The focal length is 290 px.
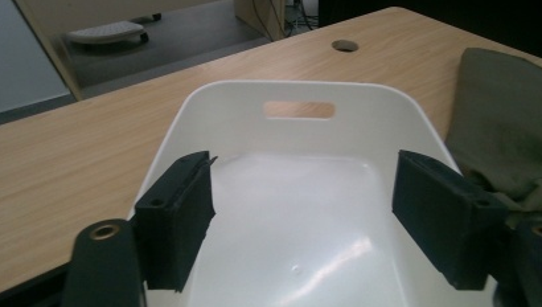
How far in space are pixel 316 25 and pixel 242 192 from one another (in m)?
1.928

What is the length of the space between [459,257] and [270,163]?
0.258m

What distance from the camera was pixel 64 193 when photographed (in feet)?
0.962

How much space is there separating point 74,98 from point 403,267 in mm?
1572

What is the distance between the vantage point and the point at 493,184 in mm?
265

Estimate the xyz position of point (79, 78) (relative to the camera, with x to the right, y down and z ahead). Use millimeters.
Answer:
(-1027, -401, 1536)

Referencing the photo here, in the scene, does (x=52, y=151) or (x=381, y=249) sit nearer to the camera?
(x=381, y=249)

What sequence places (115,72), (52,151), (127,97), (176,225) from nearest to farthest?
(176,225) < (52,151) < (127,97) < (115,72)

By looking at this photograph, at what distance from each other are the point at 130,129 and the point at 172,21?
1963mm

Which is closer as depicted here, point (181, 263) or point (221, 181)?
point (181, 263)

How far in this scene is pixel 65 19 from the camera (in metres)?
1.178

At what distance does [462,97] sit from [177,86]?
38.8 cm

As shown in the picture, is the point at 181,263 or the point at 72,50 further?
the point at 72,50

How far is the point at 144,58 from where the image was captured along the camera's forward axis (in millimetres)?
1682

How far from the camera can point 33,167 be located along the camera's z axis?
0.319 metres

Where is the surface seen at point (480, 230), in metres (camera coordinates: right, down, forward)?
(0.049, 0.018, 0.067)

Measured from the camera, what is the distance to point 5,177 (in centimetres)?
30.8

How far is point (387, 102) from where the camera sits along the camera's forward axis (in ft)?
0.863

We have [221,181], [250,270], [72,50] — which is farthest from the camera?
[72,50]

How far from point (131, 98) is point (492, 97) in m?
0.462

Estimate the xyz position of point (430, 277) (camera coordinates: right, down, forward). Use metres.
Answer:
(0.132, 0.102, 0.235)

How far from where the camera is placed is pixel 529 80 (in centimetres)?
33.9

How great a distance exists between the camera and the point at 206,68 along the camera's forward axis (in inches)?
18.33
